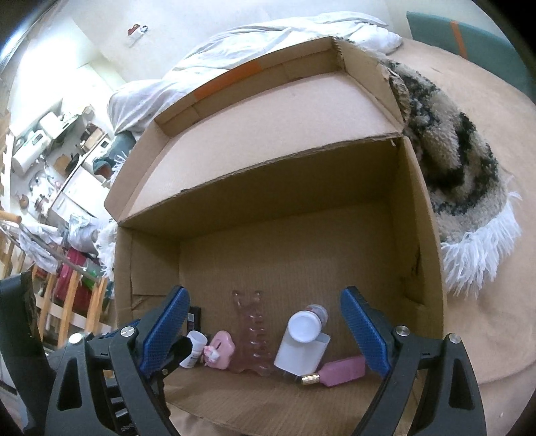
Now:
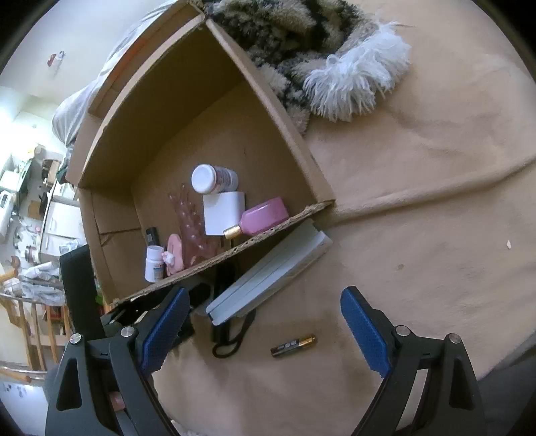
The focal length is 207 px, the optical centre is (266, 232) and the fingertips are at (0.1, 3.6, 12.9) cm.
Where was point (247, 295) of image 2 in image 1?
out of view
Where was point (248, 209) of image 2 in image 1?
[330, 361]
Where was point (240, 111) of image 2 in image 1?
[357, 242]
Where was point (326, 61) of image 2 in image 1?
[463, 232]
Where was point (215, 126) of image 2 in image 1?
[320, 244]
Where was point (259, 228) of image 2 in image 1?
[335, 384]
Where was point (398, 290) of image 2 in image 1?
out of view
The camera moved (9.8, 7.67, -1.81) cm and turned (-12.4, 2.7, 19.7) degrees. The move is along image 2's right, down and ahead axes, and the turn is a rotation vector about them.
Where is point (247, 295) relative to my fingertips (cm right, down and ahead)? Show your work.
In image 1: out of view, so can't triangulate
Depth by eye ≈ 15.3 cm
Right of the camera ≈ -1.5 cm
Down from the camera ≈ 4.8 cm
From the fingertips = (right, down, depth) - fingertips = (-1.5, 4.8, 15.3) - (0.1, 3.6, 12.9) = (-1.6, 1.2, 2.4) cm
Is that point where the fingertips would close? no
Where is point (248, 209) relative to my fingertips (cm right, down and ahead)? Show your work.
In image 1: (330, 361)
Lens distortion: too large to triangulate
Depth by eye ≈ 18.8 cm
Right of the camera = (x - centre x) × depth / focal length = (248 - 266) × 18.8 / 207 = -1.6 cm
Down from the camera = (y - centre y) × depth / focal length = (209 - 232) × 18.8 / 207 = -2.1 cm
From the fingertips = (right, down, depth) - fingertips = (-1.6, -2.1, 18.8) - (0.1, 3.6, 12.9) = (-1.7, -5.7, 5.9) cm
Is that point where the fingertips would close? no
